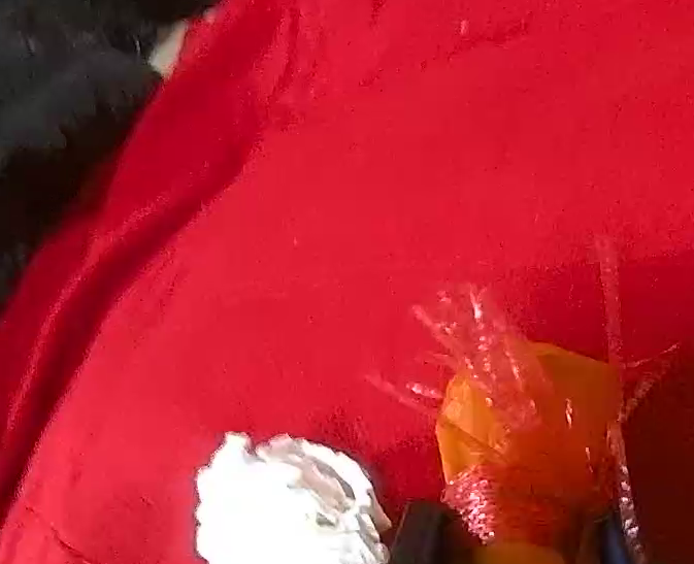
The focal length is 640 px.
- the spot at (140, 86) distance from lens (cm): 65
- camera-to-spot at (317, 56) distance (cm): 45
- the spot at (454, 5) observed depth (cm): 38
